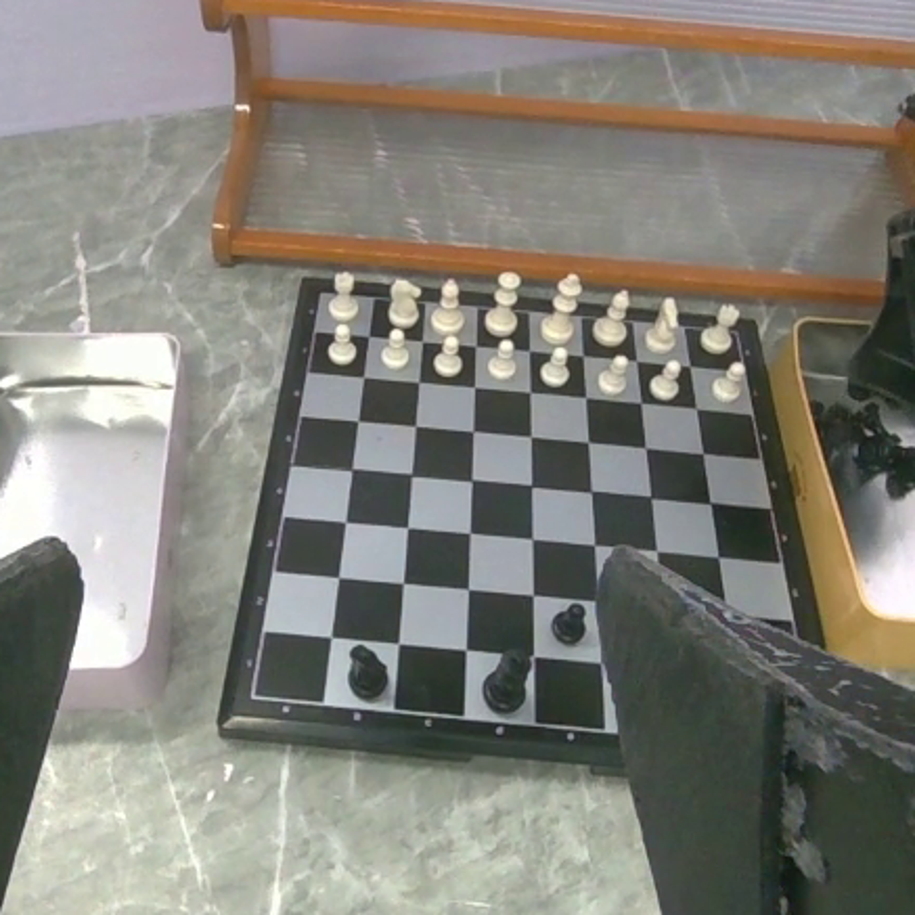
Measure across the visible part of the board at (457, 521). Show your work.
Actual span: about 27.8 cm
Endpoints: (260, 502), (802, 555)
Span in pixels = sqrt((802 - 260)^2 + (555 - 502)^2) = 545 px
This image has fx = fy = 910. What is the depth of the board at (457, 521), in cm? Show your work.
Depth = focal length * actual span / span in pixels = 910 * 27.8 / 545 = 46.4 cm
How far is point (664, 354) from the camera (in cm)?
53.5
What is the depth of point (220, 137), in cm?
66.8
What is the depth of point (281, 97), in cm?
68.4
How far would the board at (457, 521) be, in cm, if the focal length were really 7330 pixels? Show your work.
Depth = focal length * actual span / span in pixels = 7330 * 27.8 / 545 = 373.9 cm
